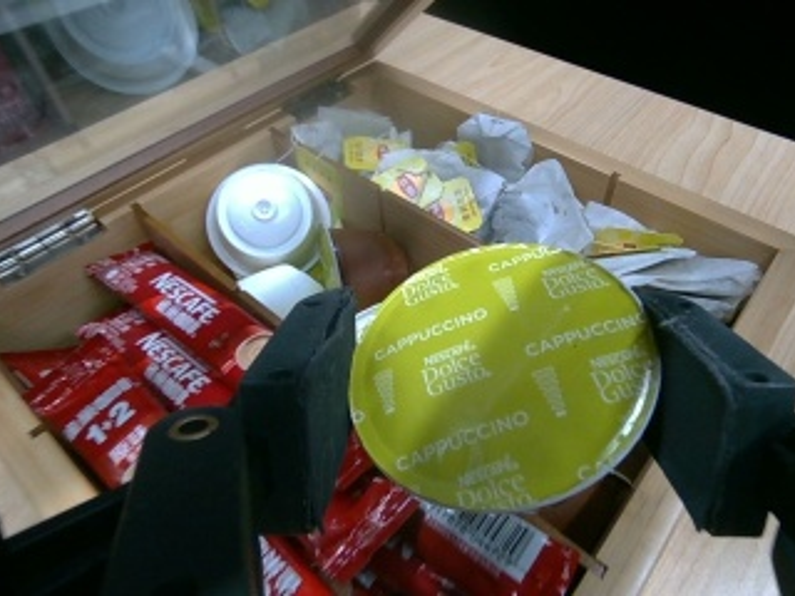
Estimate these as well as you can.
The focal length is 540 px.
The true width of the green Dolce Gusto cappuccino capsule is 4.6 cm.
